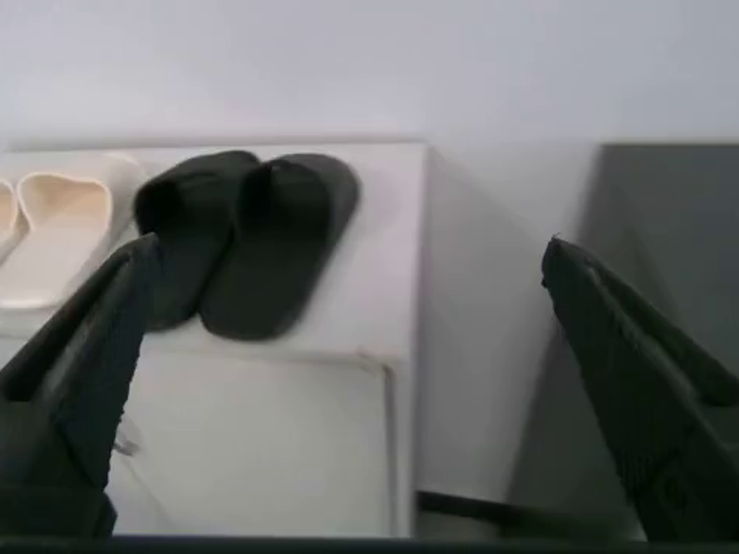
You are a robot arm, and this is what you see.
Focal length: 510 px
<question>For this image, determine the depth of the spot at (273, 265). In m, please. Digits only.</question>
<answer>0.420</answer>
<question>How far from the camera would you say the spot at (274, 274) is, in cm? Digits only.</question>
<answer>41.4</answer>
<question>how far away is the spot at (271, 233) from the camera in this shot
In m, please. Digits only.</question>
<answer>0.441</answer>
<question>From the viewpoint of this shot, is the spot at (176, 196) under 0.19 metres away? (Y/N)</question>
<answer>N</answer>
